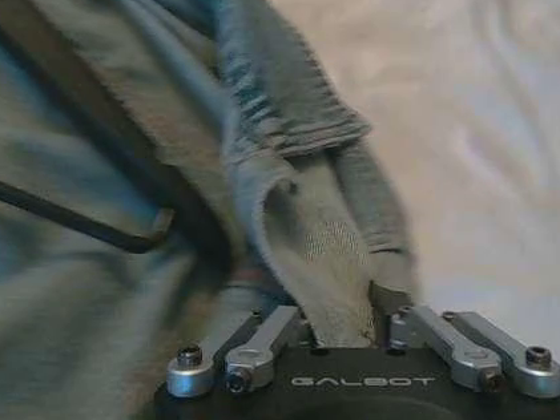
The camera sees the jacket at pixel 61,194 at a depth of 0.271 meters.
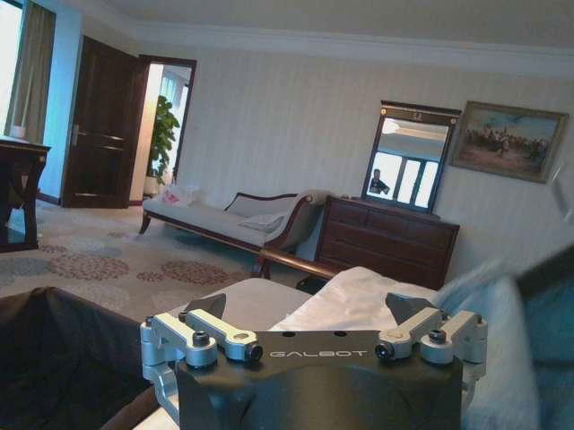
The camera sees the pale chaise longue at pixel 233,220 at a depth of 4.707 meters.
